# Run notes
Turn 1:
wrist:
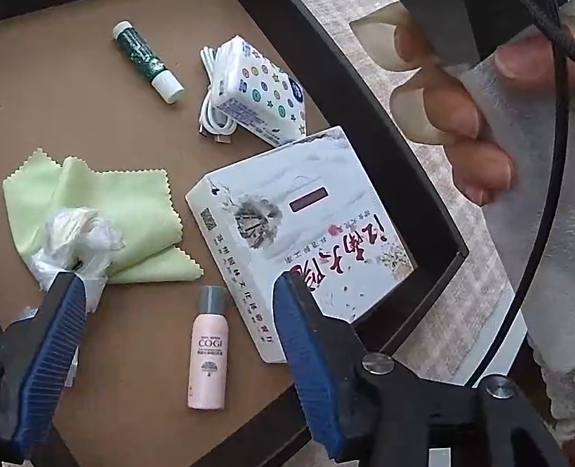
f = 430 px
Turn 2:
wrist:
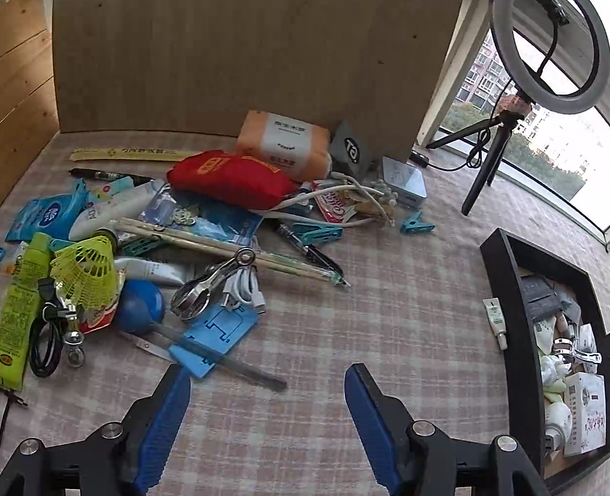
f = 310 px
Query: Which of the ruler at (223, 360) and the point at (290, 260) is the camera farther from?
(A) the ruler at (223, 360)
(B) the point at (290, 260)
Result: (B)
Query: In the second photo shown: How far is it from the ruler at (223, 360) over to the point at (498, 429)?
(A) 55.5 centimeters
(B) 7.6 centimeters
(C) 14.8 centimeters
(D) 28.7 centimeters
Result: (D)
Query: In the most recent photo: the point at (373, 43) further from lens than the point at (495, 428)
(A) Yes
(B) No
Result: (A)
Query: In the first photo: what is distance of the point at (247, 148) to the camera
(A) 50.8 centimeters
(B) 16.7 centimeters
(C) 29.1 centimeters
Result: (C)
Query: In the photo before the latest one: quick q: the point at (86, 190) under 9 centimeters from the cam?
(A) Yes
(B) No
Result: (B)
